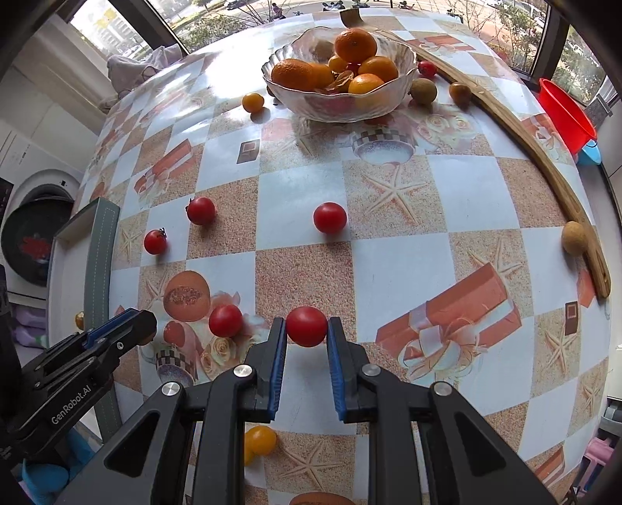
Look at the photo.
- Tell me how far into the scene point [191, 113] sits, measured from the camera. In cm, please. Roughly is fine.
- approx. 23 cm
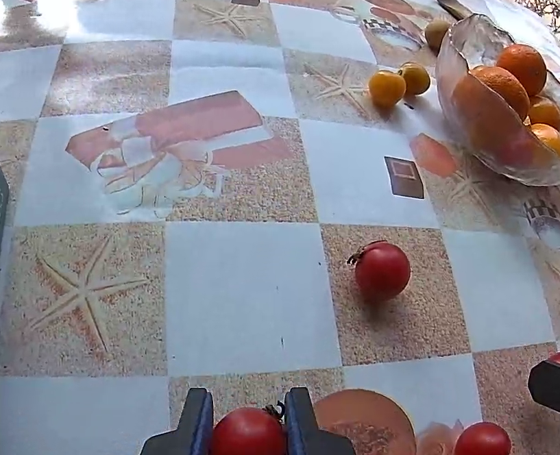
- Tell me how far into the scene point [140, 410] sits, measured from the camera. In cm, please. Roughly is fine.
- approx. 13 cm
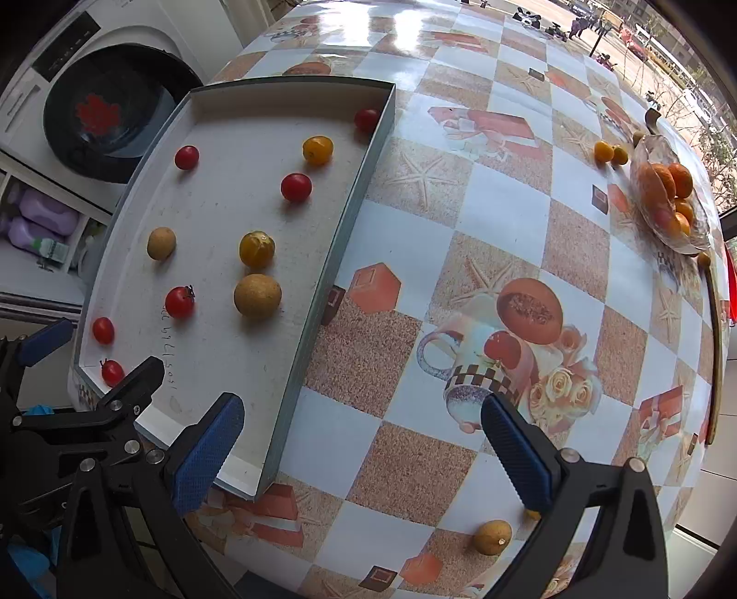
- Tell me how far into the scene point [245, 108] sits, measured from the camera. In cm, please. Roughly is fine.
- approx. 20 cm
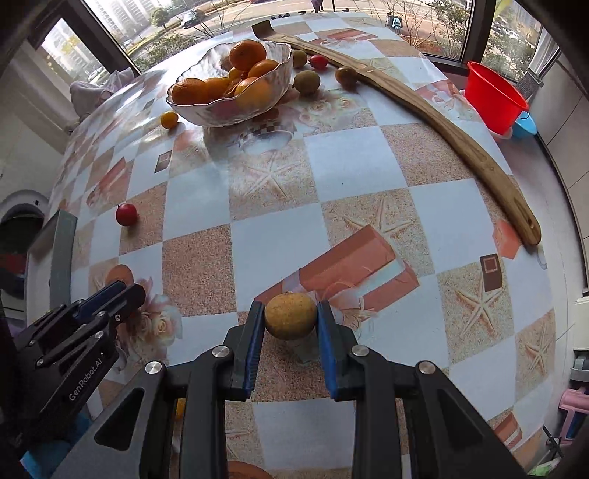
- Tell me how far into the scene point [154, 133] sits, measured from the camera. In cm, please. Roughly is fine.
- approx. 22 cm
